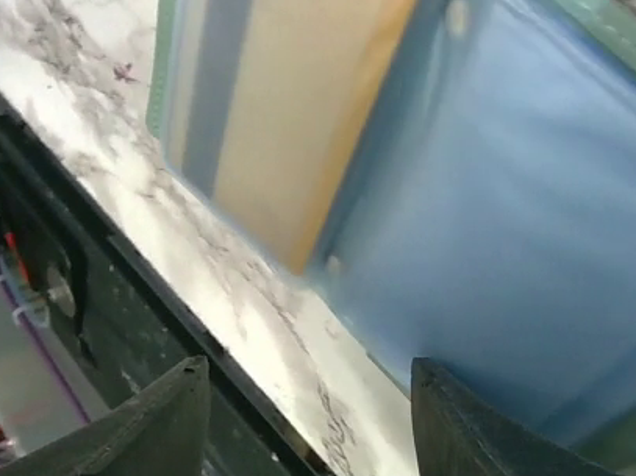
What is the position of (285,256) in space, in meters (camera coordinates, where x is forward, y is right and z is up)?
(0.161, -0.009, -0.005)

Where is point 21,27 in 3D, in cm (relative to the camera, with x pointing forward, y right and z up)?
(27.4, -12.8, 9.0)

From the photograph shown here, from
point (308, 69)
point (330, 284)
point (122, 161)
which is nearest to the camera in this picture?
point (308, 69)

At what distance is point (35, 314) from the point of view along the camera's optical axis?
42.4 cm

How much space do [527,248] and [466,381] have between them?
39 millimetres

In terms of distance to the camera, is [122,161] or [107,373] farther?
[107,373]

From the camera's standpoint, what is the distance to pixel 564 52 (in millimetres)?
101

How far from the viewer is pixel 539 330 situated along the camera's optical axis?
11.7cm

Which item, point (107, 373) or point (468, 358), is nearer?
point (468, 358)

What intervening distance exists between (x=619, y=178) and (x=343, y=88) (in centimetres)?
5.5

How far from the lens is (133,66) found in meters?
0.213

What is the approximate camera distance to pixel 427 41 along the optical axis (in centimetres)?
11.8

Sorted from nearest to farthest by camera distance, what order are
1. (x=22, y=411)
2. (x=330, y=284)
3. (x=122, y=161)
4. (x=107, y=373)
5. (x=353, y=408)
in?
1. (x=330, y=284)
2. (x=353, y=408)
3. (x=122, y=161)
4. (x=107, y=373)
5. (x=22, y=411)

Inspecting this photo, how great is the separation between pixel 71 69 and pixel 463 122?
0.192 metres

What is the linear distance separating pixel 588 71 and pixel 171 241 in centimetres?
17.4

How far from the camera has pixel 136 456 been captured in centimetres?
9.2

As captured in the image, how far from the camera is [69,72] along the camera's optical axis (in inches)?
9.97

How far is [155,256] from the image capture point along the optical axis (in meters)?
0.253

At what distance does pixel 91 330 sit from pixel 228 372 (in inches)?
5.26

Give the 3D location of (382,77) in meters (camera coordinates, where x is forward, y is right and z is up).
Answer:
(0.119, 0.012, 0.030)

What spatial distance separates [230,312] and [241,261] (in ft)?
0.090

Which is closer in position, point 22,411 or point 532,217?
point 532,217

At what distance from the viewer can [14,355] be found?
0.544 m
